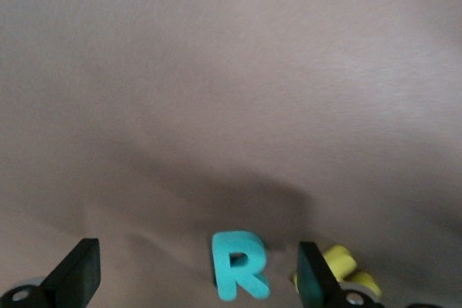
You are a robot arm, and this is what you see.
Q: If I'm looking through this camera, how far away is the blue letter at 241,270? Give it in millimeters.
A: ~163mm.
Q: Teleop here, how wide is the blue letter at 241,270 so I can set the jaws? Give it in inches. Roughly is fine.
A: ~1in.
